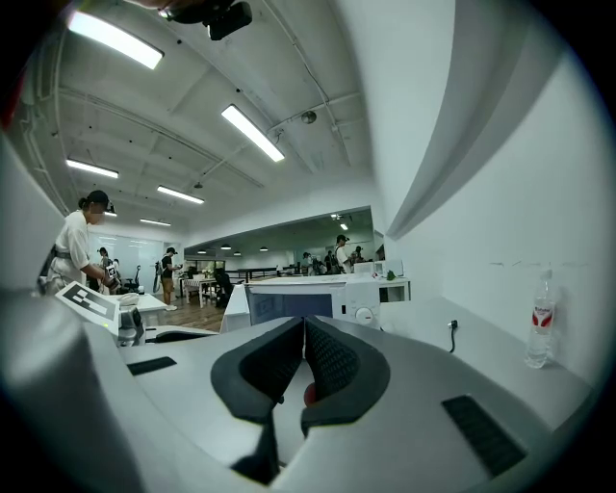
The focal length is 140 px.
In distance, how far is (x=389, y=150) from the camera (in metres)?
1.049

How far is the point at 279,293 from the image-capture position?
0.433m

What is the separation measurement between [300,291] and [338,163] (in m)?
3.245

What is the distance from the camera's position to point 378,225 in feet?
8.371

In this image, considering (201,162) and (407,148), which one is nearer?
(407,148)

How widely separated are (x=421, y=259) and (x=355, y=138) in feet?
7.011

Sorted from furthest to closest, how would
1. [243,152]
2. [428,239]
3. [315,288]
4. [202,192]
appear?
[202,192] → [243,152] → [428,239] → [315,288]

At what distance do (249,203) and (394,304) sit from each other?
13.629 feet

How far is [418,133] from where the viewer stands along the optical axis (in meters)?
0.471

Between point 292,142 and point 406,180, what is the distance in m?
2.154

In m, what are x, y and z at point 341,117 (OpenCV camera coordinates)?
(0.486, -1.812, 1.683)

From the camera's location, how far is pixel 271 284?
444 mm

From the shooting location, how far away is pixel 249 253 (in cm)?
501.4

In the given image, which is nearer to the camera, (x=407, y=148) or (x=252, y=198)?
(x=407, y=148)

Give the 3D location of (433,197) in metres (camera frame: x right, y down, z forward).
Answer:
(0.827, -0.301, 0.754)

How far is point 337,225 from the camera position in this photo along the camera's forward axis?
15.514 feet

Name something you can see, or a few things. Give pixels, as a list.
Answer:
- microwave [309,300]

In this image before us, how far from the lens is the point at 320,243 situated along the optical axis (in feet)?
15.836
